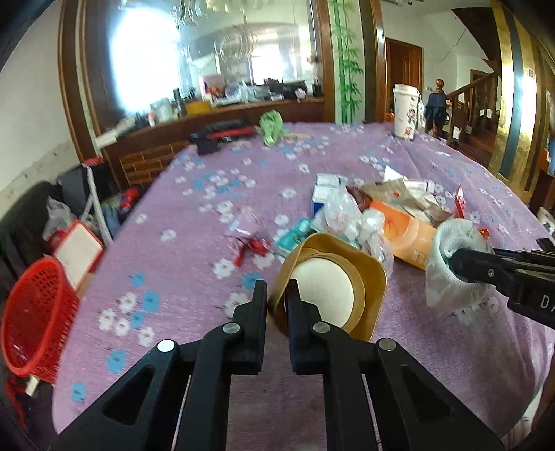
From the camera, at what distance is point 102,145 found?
79.2cm

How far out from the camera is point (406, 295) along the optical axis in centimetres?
17.1

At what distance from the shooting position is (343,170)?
0.381 m

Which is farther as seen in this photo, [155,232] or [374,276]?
[155,232]

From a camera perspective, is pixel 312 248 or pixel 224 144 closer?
pixel 312 248

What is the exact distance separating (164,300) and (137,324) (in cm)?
4.1

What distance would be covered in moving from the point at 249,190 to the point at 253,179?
45 millimetres

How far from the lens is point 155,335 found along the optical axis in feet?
0.521

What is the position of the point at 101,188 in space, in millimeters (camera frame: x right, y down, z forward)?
(-960, -231, 863)

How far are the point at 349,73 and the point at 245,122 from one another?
0.675 m

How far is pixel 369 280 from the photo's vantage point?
0.134 m

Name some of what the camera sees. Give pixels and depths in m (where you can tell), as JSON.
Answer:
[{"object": "red-and-pink wrapper", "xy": [248, 239], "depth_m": 0.210}, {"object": "red basket", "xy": [34, 312]}]

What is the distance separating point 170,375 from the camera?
0.169 feet

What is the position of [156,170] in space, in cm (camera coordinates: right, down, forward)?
(-60.4, -30.8, 92.9)

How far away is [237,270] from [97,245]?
68.9cm

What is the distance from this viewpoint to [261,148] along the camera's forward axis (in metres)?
0.519

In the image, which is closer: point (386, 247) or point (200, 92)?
point (386, 247)

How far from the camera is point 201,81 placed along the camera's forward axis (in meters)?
0.780
